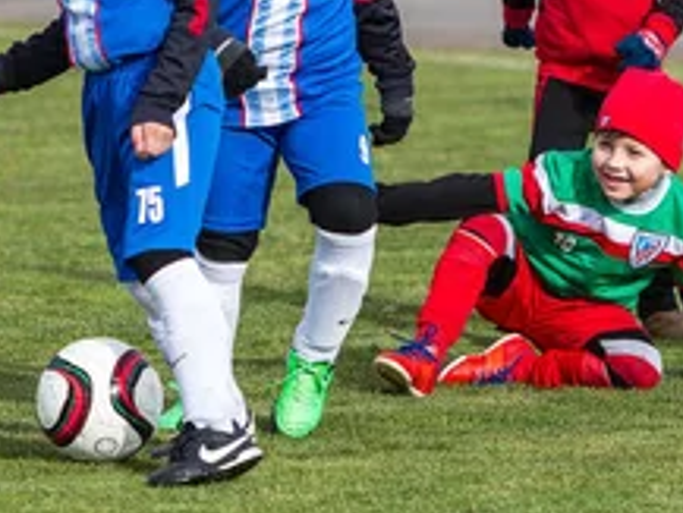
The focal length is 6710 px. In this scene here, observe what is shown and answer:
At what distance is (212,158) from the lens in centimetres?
1411

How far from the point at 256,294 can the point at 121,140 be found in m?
5.69

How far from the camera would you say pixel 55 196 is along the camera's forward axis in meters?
23.1

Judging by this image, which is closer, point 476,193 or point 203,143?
point 203,143

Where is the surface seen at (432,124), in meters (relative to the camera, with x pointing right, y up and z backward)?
(0.37, 0.53, -27.01)

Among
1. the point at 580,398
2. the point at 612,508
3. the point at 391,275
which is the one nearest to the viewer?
the point at 612,508

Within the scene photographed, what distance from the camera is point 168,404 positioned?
51.6 ft

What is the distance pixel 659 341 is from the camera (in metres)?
18.7

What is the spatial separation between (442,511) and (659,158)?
334 cm

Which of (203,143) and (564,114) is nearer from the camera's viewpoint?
(203,143)

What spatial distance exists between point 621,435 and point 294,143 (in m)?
1.03

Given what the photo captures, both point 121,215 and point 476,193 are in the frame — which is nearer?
point 121,215

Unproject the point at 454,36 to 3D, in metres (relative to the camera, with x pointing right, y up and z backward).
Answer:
(0.58, 1.12, -34.14)

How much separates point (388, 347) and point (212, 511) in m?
4.58

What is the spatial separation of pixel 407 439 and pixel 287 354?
1567 mm

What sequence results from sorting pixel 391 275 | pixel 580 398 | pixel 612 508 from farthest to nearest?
pixel 391 275
pixel 580 398
pixel 612 508

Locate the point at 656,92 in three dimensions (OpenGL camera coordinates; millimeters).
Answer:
(774, 403, -16509)

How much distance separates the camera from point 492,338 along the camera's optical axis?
1836cm

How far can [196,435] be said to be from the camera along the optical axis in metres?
13.9

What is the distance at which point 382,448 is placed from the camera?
48.8ft

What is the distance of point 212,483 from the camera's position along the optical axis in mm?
13919

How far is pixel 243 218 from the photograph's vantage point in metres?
15.5

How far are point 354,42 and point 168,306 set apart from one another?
6.13 feet
